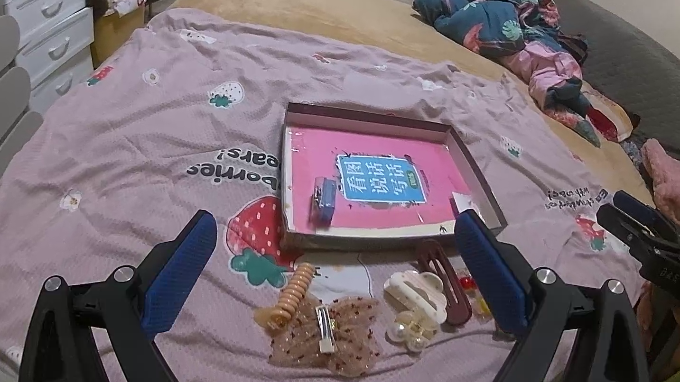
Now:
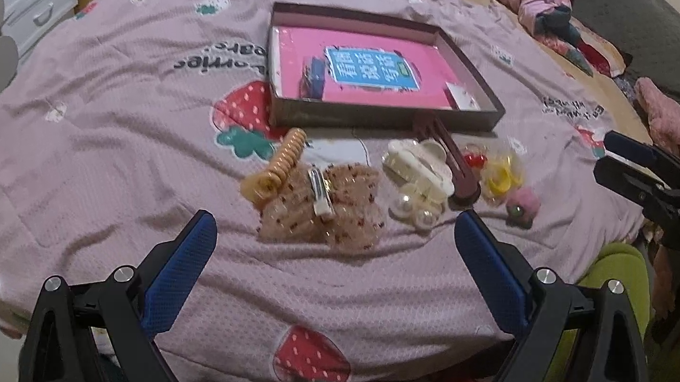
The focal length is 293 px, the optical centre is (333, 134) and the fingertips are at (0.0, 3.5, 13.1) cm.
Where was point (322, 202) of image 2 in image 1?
[326, 340]
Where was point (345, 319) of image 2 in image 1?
out of view
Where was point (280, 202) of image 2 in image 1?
[290, 336]
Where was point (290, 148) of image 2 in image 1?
[299, 284]
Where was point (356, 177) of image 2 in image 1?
[358, 313]
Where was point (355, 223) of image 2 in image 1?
[354, 357]
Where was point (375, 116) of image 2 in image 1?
[381, 244]
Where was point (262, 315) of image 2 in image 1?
out of view
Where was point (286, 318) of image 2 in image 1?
out of view
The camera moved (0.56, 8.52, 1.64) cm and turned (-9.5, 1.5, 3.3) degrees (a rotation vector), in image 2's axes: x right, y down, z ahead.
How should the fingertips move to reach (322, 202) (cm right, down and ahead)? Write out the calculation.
In image 1: (326, 340)
Lens distortion: too large to triangulate
Depth ≈ 20.1 cm
Right of the camera = (x - centre x) · depth / focal length = (322 - 333) · 20.1 / 293 = -0.8 cm
Down from the camera = (y - centre y) · depth / focal length = (202 - 134) · 20.1 / 293 = 4.7 cm
Offset = (right, down, depth) - fingertips = (-0.8, 4.7, 20.1) - (0.0, 3.5, 13.1) = (-0.8, 1.2, 7.0) cm
Would the fingertips close on that exact spot? no
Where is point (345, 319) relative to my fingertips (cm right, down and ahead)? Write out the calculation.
In image 1: out of view, so can't triangulate
Depth ≈ 16.4 cm
Right of the camera ≈ 0.8 cm
Down from the camera ≈ 12.2 cm
Offset = (right, down, depth) - fingertips = (0.8, 12.2, 16.4) - (0.0, 3.5, 13.1) = (0.8, 8.7, 3.3) cm
Would the fingertips close on that exact spot? no
